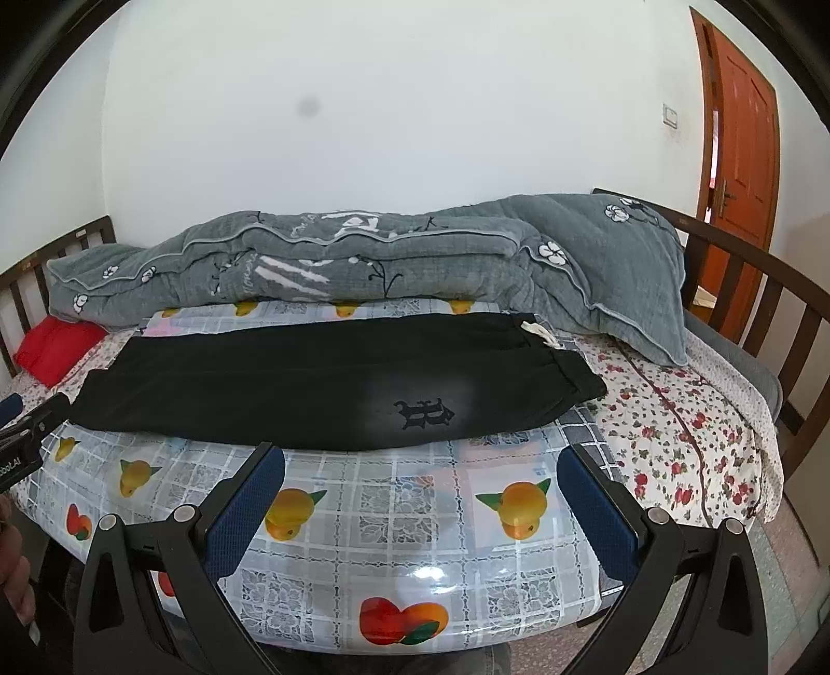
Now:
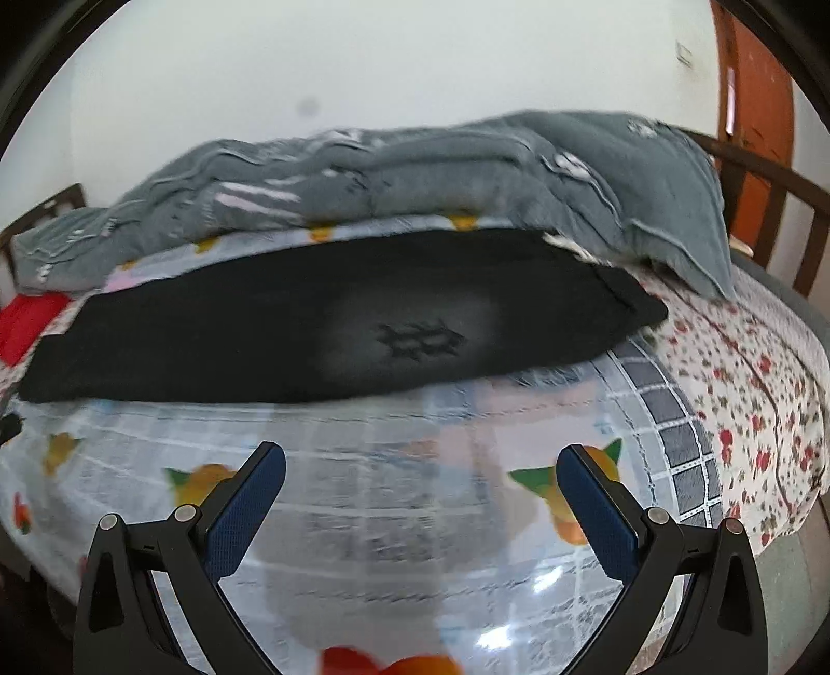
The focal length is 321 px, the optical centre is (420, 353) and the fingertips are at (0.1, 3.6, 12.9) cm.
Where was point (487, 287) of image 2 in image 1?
[472, 374]
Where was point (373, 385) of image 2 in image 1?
[393, 442]
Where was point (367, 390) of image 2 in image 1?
[389, 445]
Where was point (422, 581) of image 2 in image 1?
[425, 555]
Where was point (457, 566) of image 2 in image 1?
[445, 547]
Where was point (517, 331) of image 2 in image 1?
[489, 407]
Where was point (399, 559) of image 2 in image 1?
[412, 541]
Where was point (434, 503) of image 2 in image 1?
[431, 511]
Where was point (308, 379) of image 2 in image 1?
[348, 437]
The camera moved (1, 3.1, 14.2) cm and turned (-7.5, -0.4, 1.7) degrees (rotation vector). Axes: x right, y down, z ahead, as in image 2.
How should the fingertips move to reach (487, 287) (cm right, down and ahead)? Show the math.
Match in image 1: (472, 374)
Lens distortion: small
With the camera's turn undone = (472, 374) rotated by (7.5, 0.4, -1.7) degrees = (474, 330)
Parallax in y = 330 − 287 = 43 px
Pixels from centre = 330 − 353 = -23 px
Depth = (focal length × move down − pixels from centre × move ahead) ÷ parallax = (321 × 3.1 − (-23) × 14.2) ÷ 43 = (995.1 − (-326.6)) ÷ 43 = 1321.7 ÷ 43 = 30.7 cm
Right of the camera ≈ 6.6 cm
Down from the camera ≈ -6.5 cm
Offset = (right, down, depth) − fingertips = (6.6, -6.5, 30.7) − (0.1, 3.6, 12.9) = (6.5, -10.1, 17.8) cm
Between the fingers? no
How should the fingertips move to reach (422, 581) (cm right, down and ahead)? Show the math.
Match in image 1: (425, 555)
Lens distortion: large, but it has little effect on this depth
With the camera's turn undone = (425, 555) rotated by (7.5, 0.4, -1.7) degrees = (432, 500)
Parallax in y = 500 − 581 = -81 px
Pixels from centre = 500 − 353 = 147 px
Depth = (focal length × move down − pixels from centre × move ahead) ÷ parallax = (321 × 3.1 − 147 × 14.2) ÷ (-81) = (995.1 − 2087.4) ÷ (-81) = -1092.3 ÷ (-81) = 13.5 cm
Right of the camera ≈ 0.1 cm
Down from the camera ≈ 11.7 cm
Offset = (right, down, depth) − fingertips = (0.1, 11.7, 13.5) − (0.1, 3.6, 12.9) = (0.0, 8.1, 0.6) cm
Between the fingers? no
